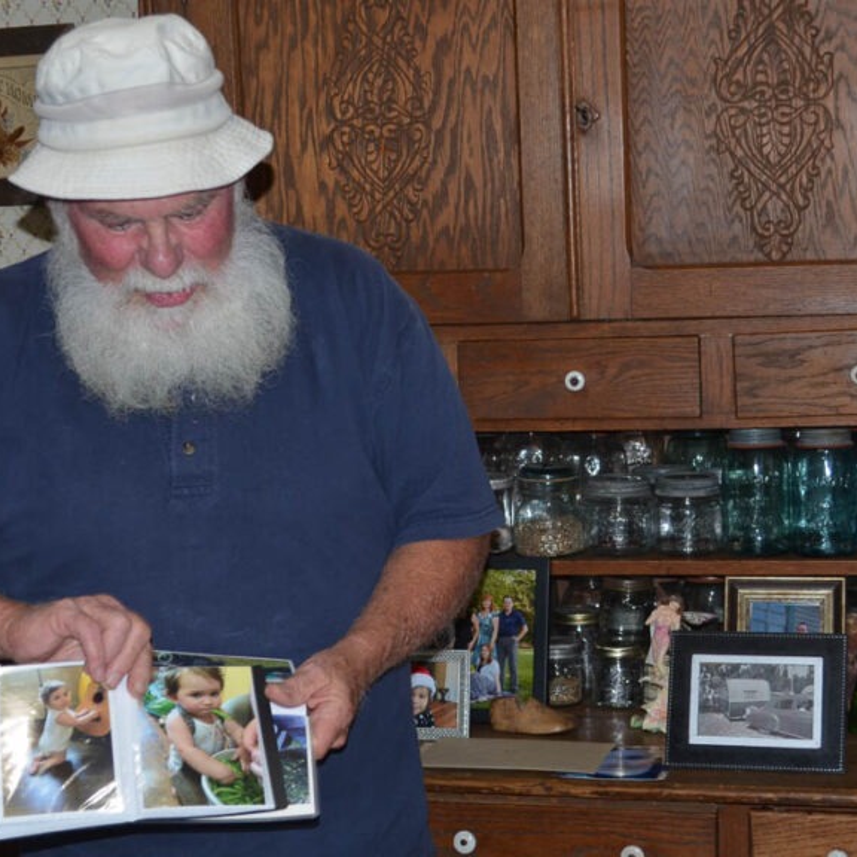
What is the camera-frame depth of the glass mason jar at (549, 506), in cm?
264.6
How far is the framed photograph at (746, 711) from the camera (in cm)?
238.3
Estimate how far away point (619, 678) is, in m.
2.621
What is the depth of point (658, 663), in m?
2.555
